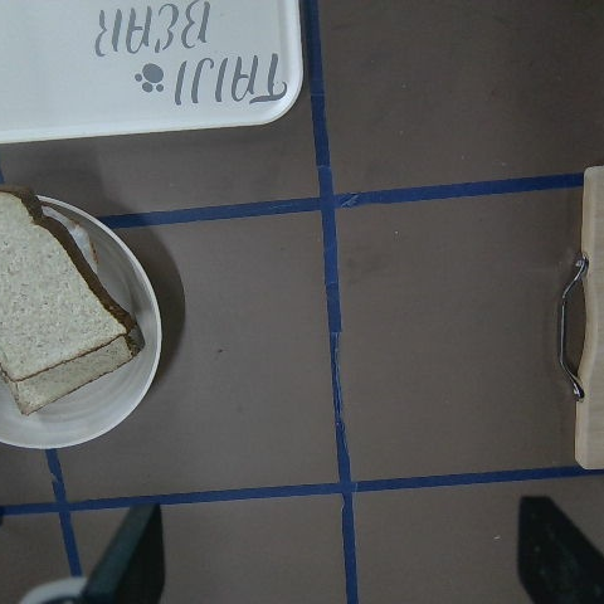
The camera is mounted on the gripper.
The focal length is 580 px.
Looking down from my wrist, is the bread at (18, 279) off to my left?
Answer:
yes
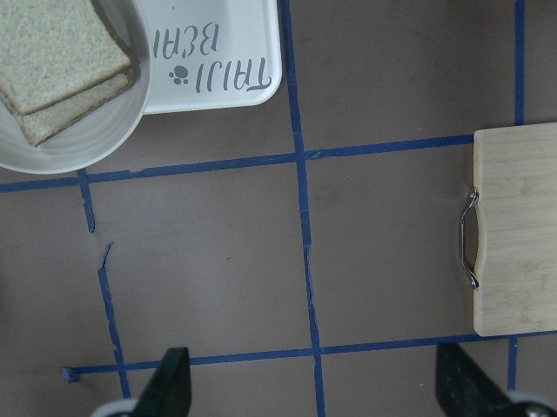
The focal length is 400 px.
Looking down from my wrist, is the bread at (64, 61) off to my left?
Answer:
yes
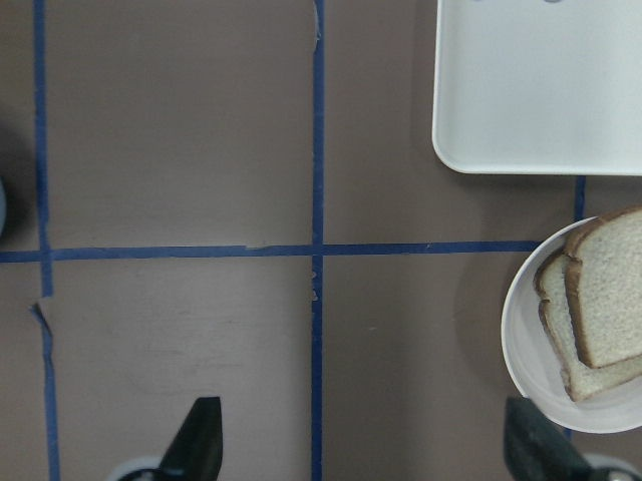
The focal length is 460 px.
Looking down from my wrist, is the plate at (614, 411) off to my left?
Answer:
no
